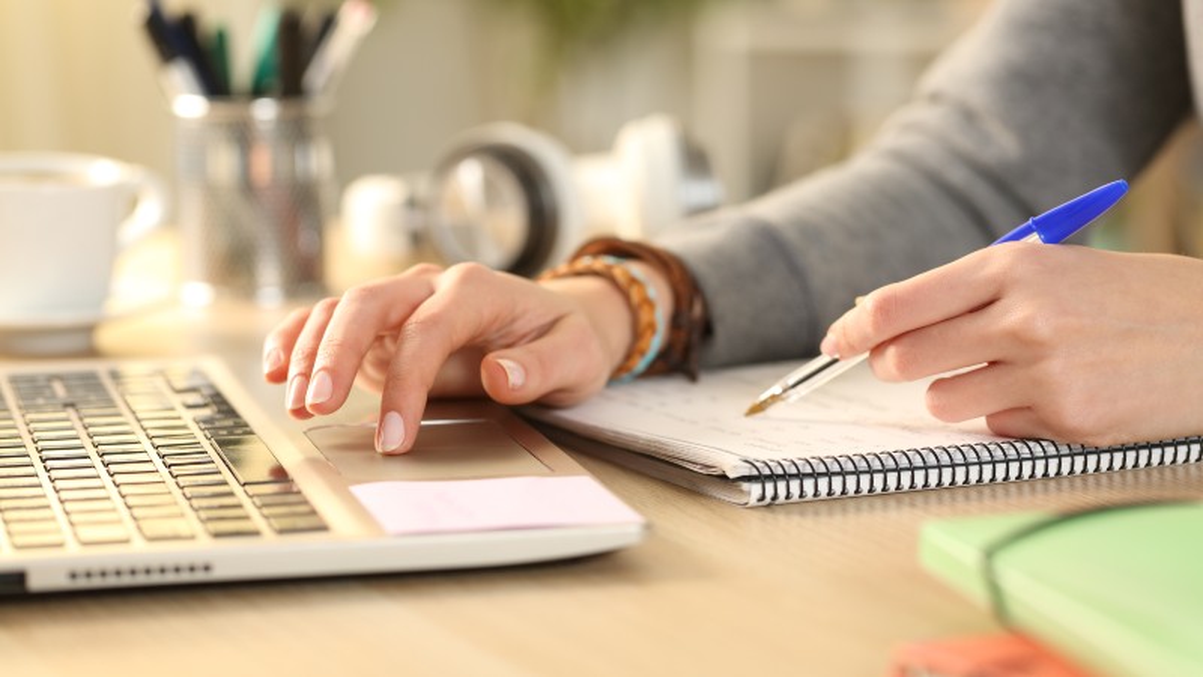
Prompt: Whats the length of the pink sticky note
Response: 7.6 centimetres

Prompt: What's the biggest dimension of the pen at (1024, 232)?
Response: 13.7 centimetres

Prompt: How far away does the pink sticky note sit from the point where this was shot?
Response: 61.4 centimetres

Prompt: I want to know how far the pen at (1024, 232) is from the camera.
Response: 70.4 centimetres

